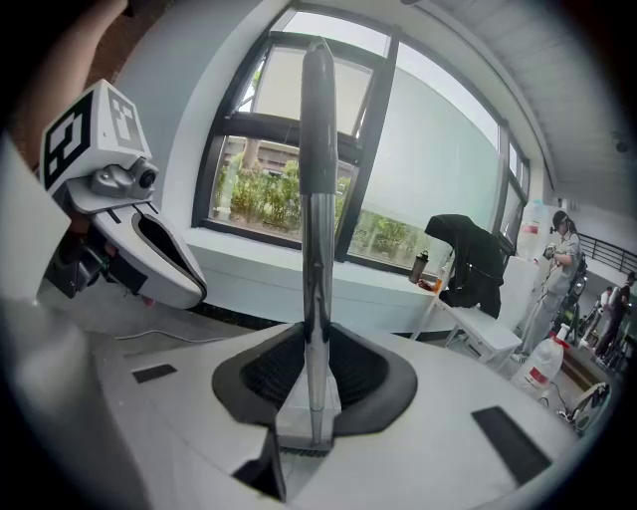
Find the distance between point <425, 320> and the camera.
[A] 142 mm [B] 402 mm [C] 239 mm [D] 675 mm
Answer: D
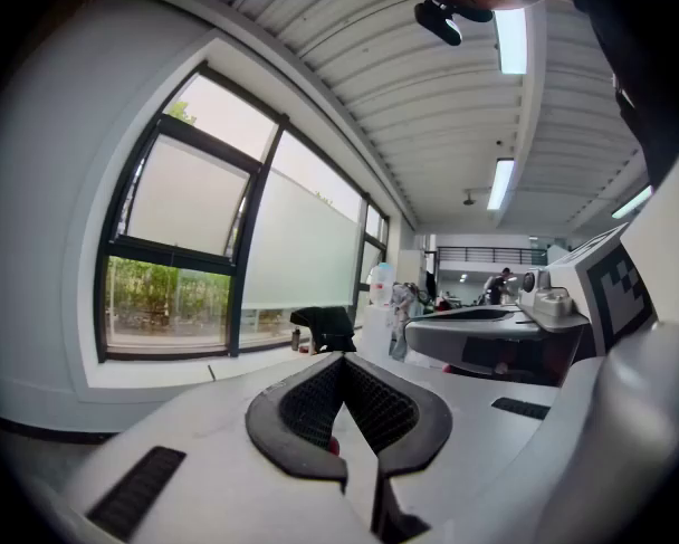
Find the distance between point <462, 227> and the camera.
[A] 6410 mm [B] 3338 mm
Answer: B
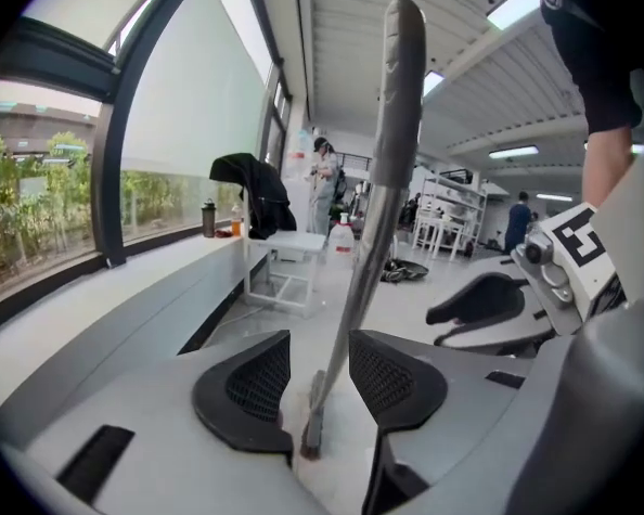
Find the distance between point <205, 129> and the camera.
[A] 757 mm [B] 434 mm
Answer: A
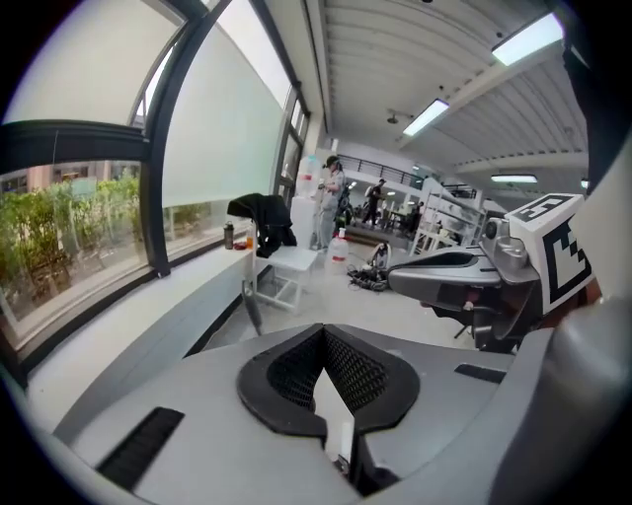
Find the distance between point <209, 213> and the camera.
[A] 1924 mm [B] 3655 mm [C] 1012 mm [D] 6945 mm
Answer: C
